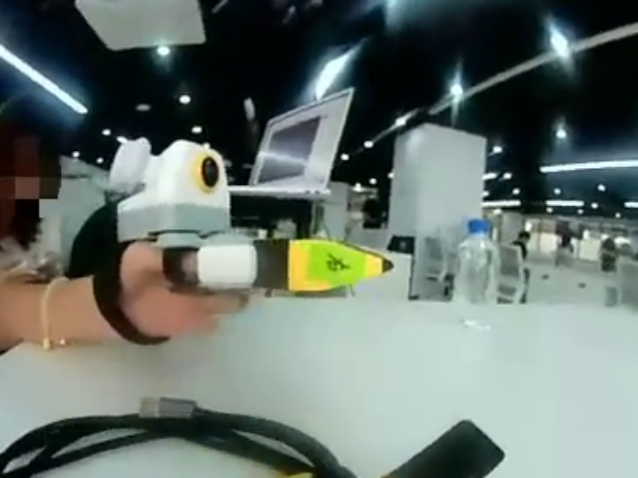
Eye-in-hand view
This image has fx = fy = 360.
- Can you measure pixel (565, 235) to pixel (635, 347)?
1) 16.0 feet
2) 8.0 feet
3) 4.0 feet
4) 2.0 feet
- 1) 16.0 feet
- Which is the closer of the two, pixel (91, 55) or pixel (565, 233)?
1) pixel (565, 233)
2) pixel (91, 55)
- 2) pixel (91, 55)
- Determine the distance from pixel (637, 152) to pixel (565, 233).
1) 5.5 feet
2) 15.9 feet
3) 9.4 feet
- 1) 5.5 feet
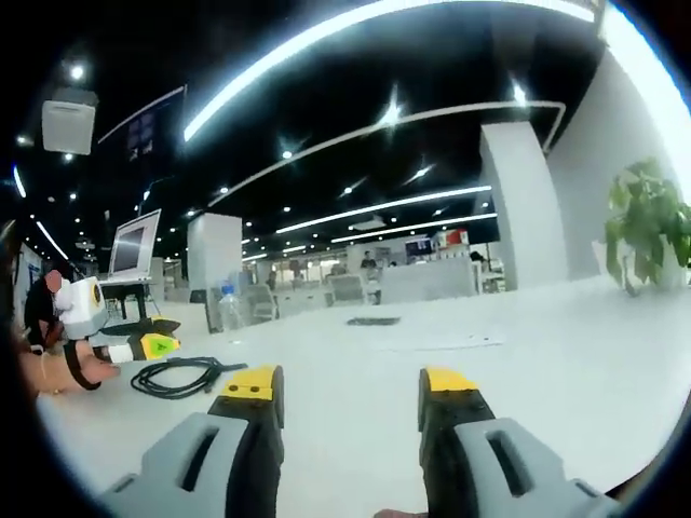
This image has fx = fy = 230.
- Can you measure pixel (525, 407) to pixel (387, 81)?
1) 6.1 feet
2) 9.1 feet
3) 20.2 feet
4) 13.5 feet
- 2) 9.1 feet
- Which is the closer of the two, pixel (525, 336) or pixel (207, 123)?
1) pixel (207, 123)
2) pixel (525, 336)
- 2) pixel (525, 336)
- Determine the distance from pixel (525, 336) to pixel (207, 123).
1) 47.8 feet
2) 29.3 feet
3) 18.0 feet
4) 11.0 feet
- 4) 11.0 feet
